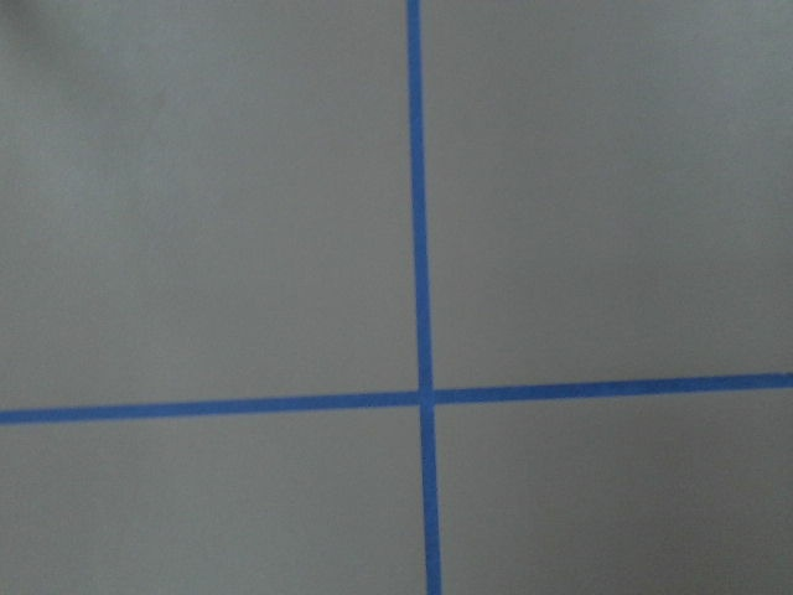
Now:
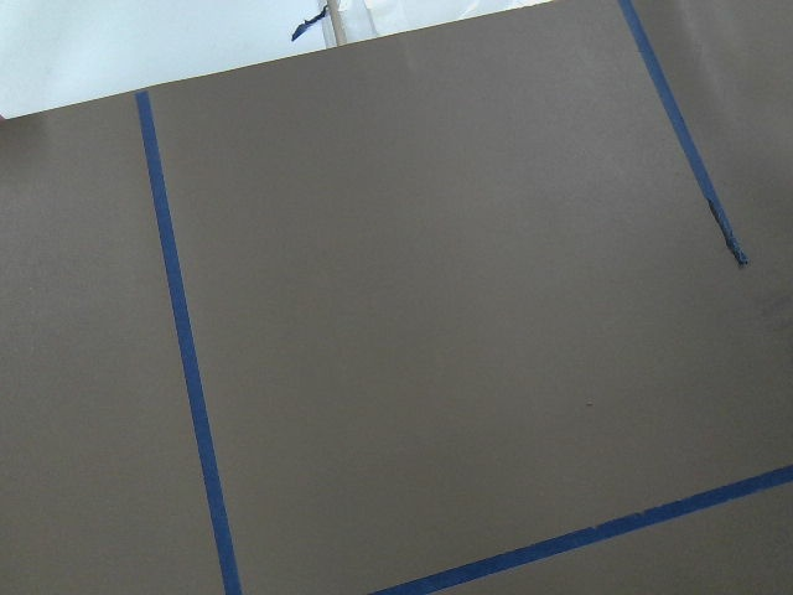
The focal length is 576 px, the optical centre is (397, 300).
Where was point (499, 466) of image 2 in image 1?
[698, 298]
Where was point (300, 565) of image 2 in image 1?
[488, 345]
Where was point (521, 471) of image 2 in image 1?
[719, 307]
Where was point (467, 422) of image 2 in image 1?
[674, 251]
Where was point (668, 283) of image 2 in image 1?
out of view
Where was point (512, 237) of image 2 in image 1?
[759, 78]
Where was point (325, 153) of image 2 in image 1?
out of view
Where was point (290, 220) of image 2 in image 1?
[531, 24]
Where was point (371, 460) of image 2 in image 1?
[571, 267]
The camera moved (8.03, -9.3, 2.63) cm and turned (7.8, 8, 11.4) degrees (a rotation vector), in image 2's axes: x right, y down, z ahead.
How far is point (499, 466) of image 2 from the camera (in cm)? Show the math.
Same point in image 1: (698, 298)
Lens distortion: small
Without the rotation = (698, 298) rotated by (-7.8, -8, -11.4) degrees = (605, 326)
Parallax in y = 326 - 466 = -140 px
Pixels from centre = 326 - 300 = 26 px
Depth = (focal length * move down - pixels from centre * move ahead) / parallax = (576 * (-9.3) - 26 * 2.63) / (-140) = (-5356.8 - 68.38) / (-140) = -5425.18 / (-140) = 38.8 cm
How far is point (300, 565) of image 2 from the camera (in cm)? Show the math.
Same point in image 1: (488, 345)
Lens distortion: small
Without the rotation = (488, 345) rotated by (-7.8, -8, -11.4) degrees = (423, 413)
Parallax in y = 413 - 565 = -152 px
Pixels from centre = 413 - 300 = 113 px
Depth = (focal length * move down - pixels from centre * move ahead) / parallax = (576 * (-9.3) - 113 * 2.63) / (-152) = (-5356.8 - 297.19) / (-152) = -5653.99 / (-152) = 37.2 cm
